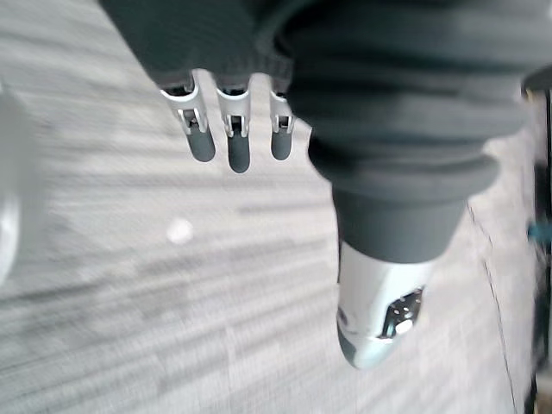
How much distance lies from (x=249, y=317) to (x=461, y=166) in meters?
0.681

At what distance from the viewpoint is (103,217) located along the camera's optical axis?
0.498 metres

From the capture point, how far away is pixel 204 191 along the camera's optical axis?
605mm

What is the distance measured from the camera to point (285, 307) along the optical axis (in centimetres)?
74.8

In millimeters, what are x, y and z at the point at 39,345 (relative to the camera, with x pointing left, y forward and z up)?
(415, 446, -225)

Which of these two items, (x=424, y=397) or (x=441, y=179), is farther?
(x=424, y=397)

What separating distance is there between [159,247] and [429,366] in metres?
1.371

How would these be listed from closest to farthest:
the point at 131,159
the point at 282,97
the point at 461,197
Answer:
1. the point at 461,197
2. the point at 282,97
3. the point at 131,159

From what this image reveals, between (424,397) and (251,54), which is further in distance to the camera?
(424,397)

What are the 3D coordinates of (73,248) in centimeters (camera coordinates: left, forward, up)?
(37.4, 47.2, -6.2)

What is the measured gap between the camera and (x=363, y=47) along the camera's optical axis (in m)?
0.049

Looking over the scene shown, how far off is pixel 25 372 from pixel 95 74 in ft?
1.764

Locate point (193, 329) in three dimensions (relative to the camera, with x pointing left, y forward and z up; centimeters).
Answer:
(20.0, 59.7, -26.4)

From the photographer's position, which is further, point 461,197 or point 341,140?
point 461,197

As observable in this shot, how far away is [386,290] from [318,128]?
7.4cm

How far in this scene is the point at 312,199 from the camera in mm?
795

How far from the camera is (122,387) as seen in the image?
519mm

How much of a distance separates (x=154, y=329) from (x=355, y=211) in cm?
60.1

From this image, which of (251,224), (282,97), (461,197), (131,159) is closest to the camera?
(461,197)

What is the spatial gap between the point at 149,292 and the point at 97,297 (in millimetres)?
88

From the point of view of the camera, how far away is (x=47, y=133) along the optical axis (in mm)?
451

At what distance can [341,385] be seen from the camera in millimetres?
894

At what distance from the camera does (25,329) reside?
435 millimetres
